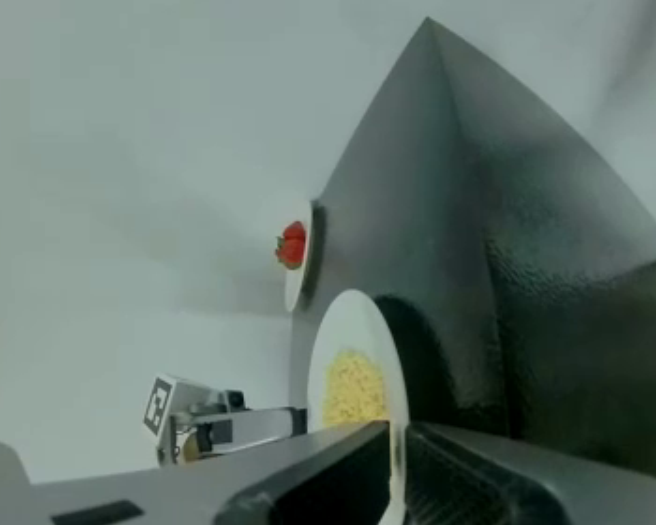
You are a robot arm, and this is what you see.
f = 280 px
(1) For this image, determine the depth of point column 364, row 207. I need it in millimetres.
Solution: 224 mm.
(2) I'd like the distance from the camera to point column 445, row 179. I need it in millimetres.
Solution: 138 mm.
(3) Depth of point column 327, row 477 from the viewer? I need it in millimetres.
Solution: 66 mm.
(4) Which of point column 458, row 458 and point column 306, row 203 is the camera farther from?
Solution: Point column 306, row 203.
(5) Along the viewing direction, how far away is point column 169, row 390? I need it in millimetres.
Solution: 245 mm.
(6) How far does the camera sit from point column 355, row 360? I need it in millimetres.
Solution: 155 mm.
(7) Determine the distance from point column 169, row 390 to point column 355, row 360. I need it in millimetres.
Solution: 198 mm.
